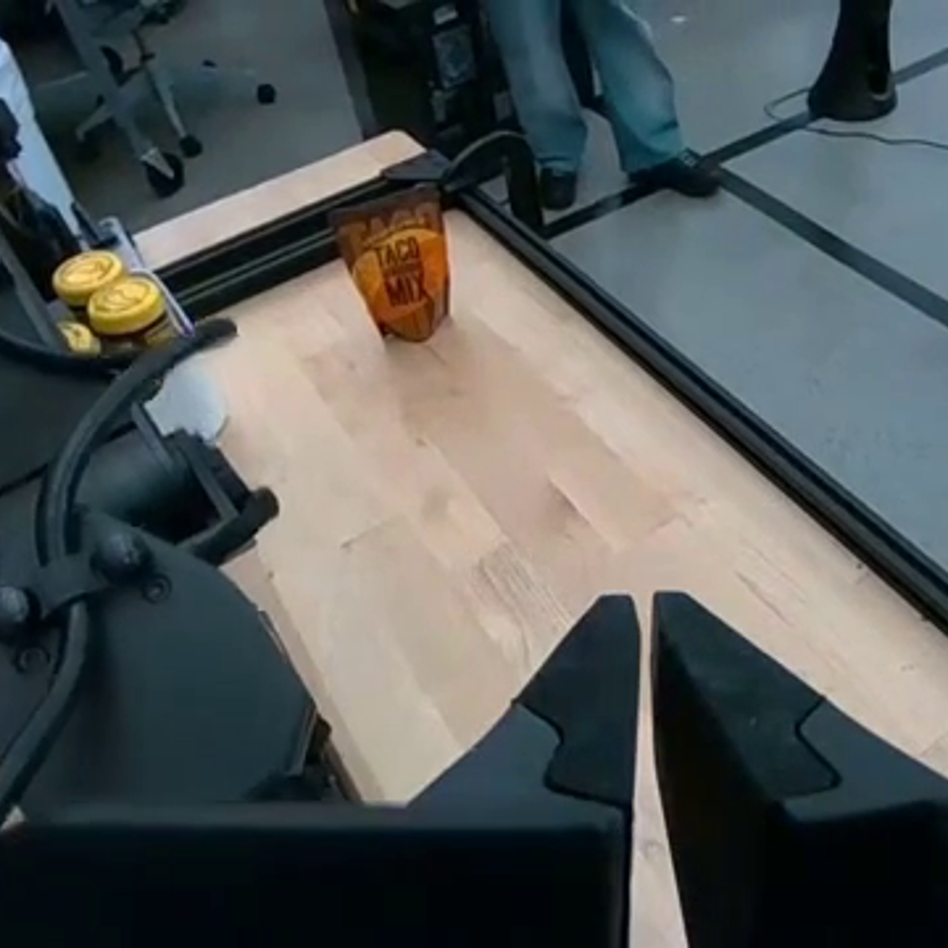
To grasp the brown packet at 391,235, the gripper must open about 6.9 cm.
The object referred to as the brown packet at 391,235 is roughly 11.3 cm long.
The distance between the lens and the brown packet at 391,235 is 62.1 cm.
